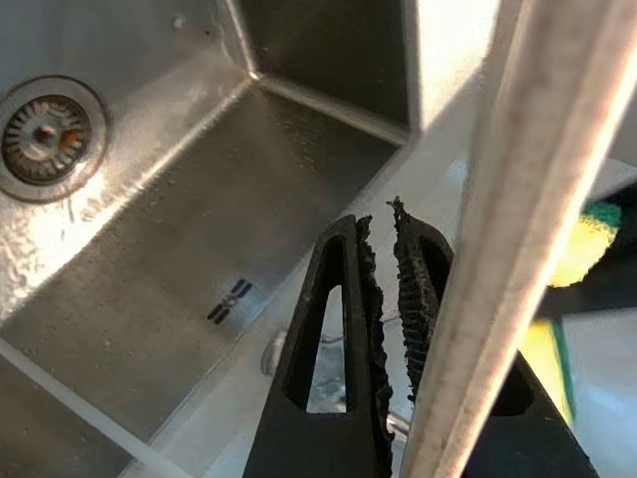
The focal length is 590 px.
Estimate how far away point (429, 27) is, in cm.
51.5
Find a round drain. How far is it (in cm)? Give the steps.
Location: (44, 138)
Edge pixels: (5, 99), (85, 179)
Size in pixels = sqrt((85 - 5)^2 + (179 - 99)^2) = 113 px
Physical size: about 10.1 cm
Distance from the camera = focal length * physical size / size in pixels = 590 * 10.1 / 113 = 52.7 cm
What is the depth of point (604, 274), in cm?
15.5
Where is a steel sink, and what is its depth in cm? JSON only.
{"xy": [154, 273], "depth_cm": 55.8}
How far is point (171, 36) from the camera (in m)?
0.562
